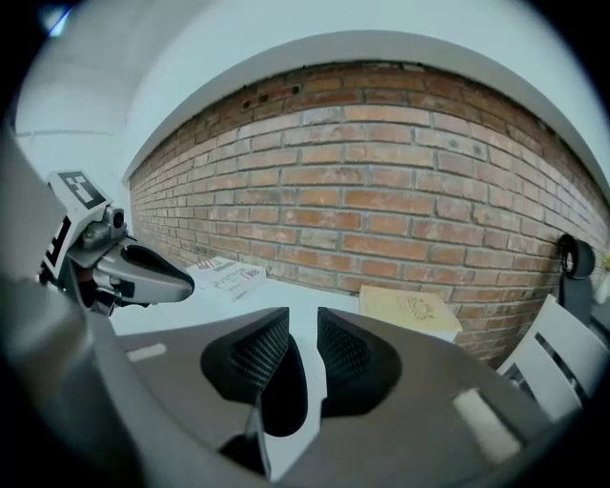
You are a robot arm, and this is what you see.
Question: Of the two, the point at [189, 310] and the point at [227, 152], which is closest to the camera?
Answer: The point at [189, 310].

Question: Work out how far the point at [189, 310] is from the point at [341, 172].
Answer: 21.0 inches.

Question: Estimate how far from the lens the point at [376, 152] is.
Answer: 12.1 inches.

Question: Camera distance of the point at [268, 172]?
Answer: 16.5 inches.

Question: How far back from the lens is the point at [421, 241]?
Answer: 12.3 inches.

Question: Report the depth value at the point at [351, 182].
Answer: 13.6 inches.

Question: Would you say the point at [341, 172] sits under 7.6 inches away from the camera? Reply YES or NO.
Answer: NO.

